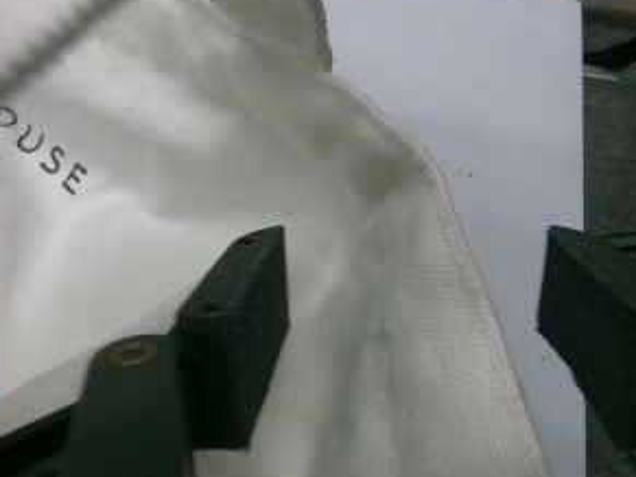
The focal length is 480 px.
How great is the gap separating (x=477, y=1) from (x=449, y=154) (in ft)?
0.42

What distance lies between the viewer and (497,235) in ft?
0.69

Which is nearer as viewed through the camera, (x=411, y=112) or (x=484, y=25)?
(x=411, y=112)

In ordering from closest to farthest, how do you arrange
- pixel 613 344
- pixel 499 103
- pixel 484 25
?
pixel 613 344 < pixel 499 103 < pixel 484 25

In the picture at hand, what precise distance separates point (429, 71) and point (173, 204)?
158 mm

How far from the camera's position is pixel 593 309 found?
0.244 feet

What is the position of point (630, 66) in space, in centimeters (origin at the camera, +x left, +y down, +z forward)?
(-76.2, -42.0, 106.4)

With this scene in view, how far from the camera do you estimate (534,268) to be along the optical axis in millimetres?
200

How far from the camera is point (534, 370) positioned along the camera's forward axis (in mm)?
179

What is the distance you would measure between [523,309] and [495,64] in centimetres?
14.8

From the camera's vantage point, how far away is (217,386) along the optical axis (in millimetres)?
71

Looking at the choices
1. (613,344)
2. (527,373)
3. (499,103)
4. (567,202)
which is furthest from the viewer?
(499,103)

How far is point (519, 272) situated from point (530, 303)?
0.01 m

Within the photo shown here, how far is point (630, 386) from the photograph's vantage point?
2.55 inches

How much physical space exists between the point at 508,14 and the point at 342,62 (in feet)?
0.37

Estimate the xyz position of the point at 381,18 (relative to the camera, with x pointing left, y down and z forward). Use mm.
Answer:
(-39, -135, 287)

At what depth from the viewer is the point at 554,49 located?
263mm

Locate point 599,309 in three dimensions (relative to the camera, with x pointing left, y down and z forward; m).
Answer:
(-0.046, 0.012, 0.072)

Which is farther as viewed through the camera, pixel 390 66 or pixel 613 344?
pixel 390 66

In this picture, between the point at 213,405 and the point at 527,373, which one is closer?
the point at 213,405

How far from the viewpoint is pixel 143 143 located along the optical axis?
198mm

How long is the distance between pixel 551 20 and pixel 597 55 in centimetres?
99.9

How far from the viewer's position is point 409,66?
0.27m
